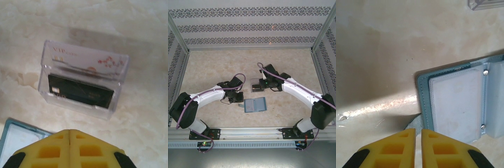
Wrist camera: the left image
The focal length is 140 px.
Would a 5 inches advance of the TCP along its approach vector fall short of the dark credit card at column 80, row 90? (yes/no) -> no
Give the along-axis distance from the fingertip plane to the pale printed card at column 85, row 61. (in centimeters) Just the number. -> 10.4
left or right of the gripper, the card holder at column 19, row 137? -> left
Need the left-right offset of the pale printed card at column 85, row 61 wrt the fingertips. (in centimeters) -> 2.0 right
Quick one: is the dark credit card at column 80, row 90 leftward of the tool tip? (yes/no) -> no
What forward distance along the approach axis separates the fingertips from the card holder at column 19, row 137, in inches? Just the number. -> 4.0
